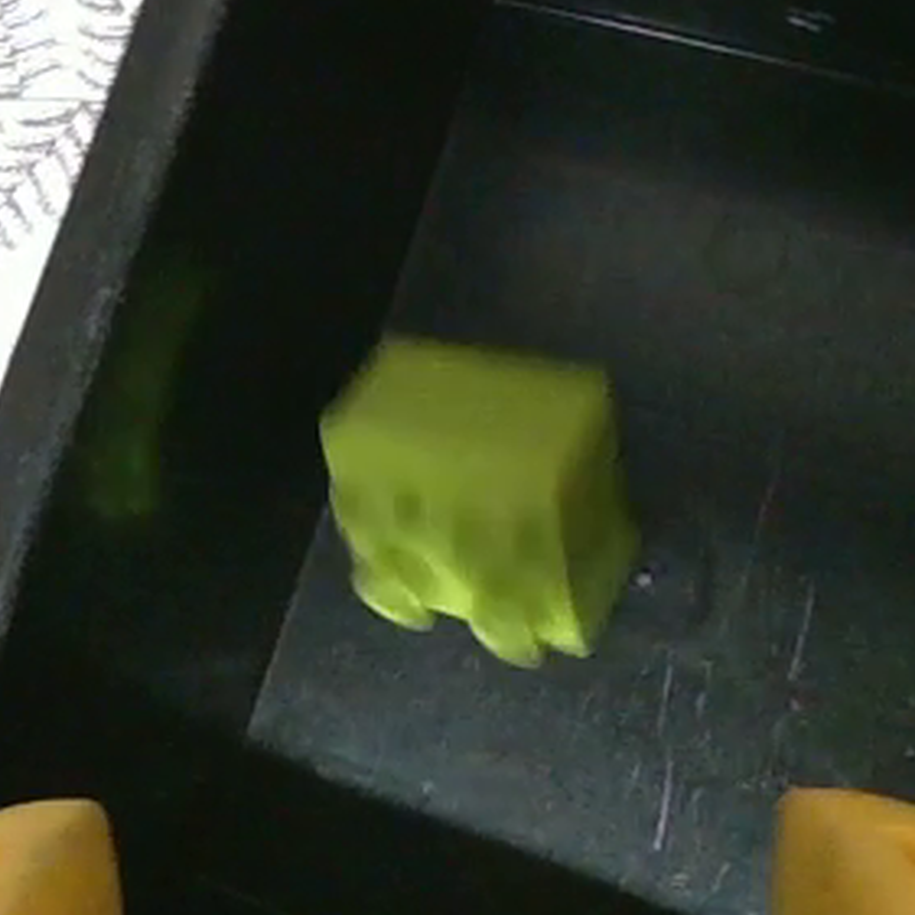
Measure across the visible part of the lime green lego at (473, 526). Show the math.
Real size ≈ 3.5 cm
Endpoints: (460, 622), (497, 351)
Size in pixels = √((497 − 460)² + (622 − 351)²) = 274 px
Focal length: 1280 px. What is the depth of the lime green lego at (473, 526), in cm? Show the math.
Depth = focal length × real size ÷ size in pixels = 1280 × 3.5 ÷ 274 = 16.4 cm
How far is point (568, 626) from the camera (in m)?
0.16
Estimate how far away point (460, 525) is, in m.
0.15
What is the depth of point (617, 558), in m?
0.17
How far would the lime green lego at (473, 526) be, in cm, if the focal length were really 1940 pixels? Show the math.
Depth = focal length × real size ÷ size in pixels = 1940 × 3.5 ÷ 274 = 24.8 cm
